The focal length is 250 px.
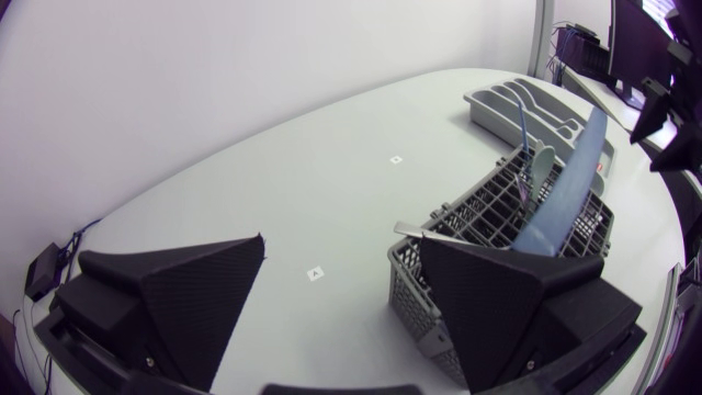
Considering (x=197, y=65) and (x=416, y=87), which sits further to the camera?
(x=416, y=87)

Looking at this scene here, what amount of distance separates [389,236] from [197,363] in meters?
0.286

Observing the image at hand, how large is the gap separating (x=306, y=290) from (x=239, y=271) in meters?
0.218

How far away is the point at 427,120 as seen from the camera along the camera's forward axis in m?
0.497

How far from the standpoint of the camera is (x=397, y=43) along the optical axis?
0.599 meters

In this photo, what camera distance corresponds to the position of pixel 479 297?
55mm

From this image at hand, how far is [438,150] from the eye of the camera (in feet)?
1.385

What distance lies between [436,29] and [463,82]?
0.193 m

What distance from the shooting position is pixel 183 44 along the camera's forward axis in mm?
354

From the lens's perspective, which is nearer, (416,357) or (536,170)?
(536,170)

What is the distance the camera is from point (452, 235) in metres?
0.175

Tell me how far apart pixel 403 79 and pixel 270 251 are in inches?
23.85

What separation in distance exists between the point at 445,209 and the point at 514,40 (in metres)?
1.223

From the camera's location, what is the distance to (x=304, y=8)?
0.437m

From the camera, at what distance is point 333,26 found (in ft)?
1.623

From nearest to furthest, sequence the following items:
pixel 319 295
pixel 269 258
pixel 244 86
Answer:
pixel 319 295
pixel 269 258
pixel 244 86

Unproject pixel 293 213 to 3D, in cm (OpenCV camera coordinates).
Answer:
(-7.1, 5.1, 36.3)

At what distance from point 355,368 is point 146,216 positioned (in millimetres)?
476

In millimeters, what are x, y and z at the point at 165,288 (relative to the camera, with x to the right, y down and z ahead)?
(-43, 26, 45)

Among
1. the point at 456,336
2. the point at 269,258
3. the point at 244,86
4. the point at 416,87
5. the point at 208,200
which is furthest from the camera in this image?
the point at 416,87

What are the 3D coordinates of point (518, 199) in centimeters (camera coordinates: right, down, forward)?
(16.1, 1.8, 18.4)

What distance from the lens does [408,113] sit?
1.719 ft

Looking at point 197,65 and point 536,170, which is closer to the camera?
point 536,170
